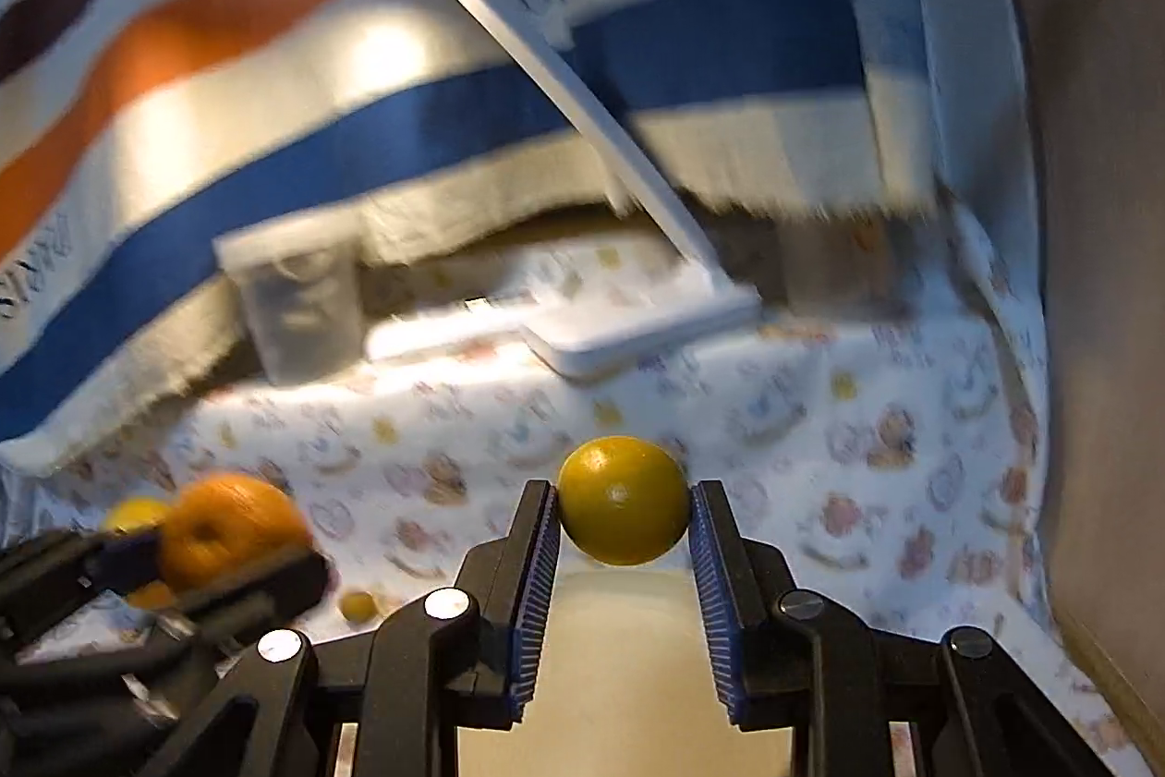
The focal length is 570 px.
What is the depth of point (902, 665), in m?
0.068
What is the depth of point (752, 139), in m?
0.248
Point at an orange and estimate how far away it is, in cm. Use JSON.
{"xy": [225, 520], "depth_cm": 11.6}
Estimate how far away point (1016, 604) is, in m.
0.267
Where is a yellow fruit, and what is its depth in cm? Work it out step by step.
Position in the image: (621, 491)
Edge pixels: (559, 508), (689, 492)
Span in the image = sqrt((689 - 559)**2 + (508 - 492)**2) = 131 px
Physical span ~ 2.8 cm
Depth = focal length * physical span / span in the image = 570 * 2.8 / 131 = 12.2 cm
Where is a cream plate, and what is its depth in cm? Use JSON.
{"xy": [625, 770], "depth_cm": 19.9}
